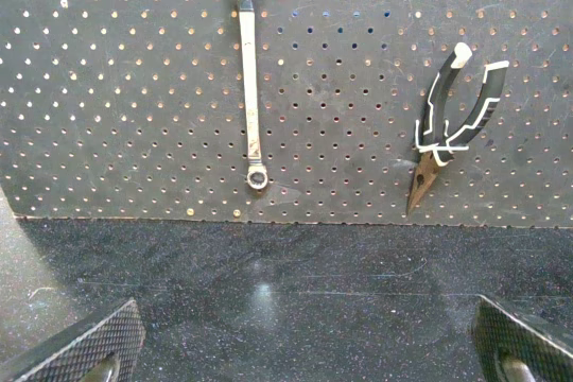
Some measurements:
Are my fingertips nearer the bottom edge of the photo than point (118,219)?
yes
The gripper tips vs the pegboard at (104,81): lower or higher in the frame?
lower
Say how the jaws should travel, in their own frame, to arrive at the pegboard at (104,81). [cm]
20.0 centimetres to the left; 2.4 centimetres up; 25.2 centimetres forward
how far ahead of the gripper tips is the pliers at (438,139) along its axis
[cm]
25.4 centimetres
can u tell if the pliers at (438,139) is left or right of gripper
right
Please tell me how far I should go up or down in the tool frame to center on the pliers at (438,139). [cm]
2.7 centimetres down
